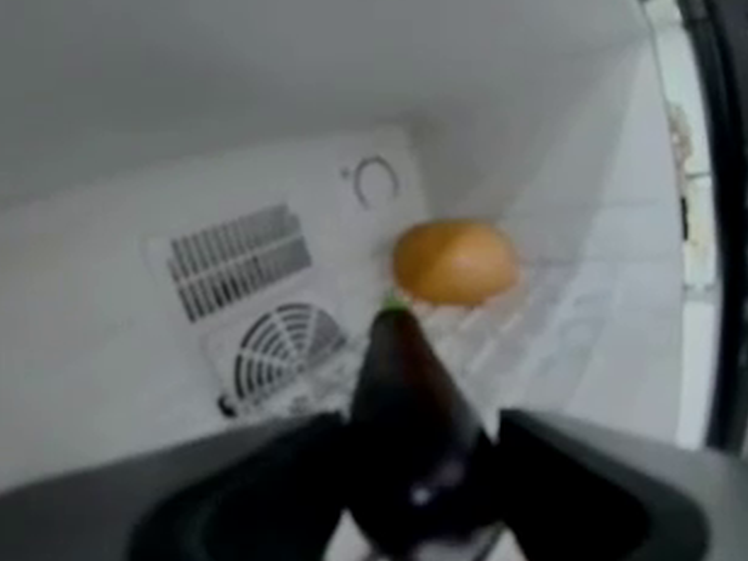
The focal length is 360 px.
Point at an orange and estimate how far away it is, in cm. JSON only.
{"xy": [455, 263], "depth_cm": 22.8}
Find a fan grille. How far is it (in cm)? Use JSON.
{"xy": [270, 341], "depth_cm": 20.5}
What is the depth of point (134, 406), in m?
0.15
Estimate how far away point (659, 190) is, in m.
0.21
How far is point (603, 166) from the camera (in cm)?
22.9
